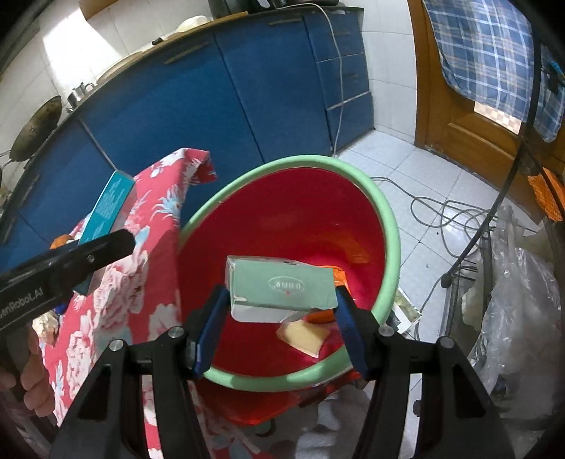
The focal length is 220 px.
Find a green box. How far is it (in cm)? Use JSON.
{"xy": [281, 288], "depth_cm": 10.5}
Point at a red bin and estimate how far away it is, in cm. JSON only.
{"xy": [387, 226], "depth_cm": 15.5}
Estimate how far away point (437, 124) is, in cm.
77.5
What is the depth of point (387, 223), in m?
0.156
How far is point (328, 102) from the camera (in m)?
0.851
